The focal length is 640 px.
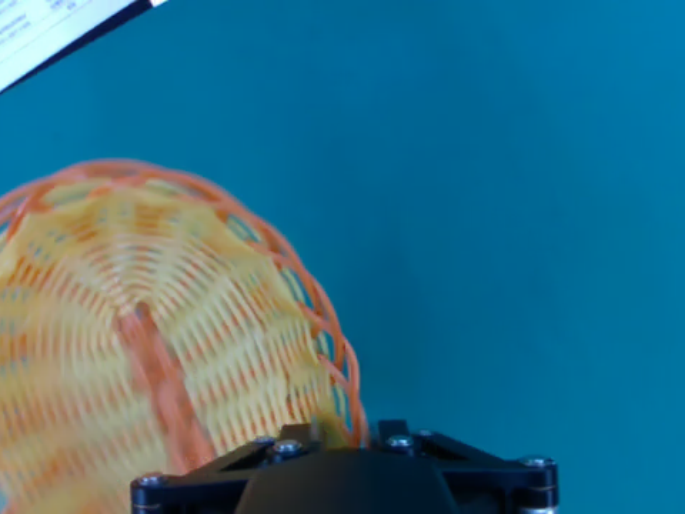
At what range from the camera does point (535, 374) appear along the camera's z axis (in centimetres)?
37.9

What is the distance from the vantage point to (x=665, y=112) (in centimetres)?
38.1

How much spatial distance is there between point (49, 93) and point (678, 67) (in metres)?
0.377

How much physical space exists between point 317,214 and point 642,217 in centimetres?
19.2

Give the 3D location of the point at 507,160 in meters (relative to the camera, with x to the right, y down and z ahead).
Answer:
(0.098, -0.057, 0.384)

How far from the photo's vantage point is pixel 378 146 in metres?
0.387

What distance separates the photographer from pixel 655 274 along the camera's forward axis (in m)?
0.378

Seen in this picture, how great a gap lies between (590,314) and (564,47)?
0.159 m

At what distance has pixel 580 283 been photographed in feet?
1.246

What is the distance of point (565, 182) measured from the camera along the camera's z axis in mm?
382

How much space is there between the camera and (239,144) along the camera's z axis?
39.1cm

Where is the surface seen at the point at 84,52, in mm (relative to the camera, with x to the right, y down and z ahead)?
(-156, -124, 396)

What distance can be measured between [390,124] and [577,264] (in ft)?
0.455

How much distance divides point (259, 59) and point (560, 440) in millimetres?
289

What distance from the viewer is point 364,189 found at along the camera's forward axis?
387 mm

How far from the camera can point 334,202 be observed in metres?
0.387

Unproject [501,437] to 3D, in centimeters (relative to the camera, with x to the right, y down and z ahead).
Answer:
(9.4, 10.7, 37.9)

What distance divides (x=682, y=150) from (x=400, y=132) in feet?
0.546
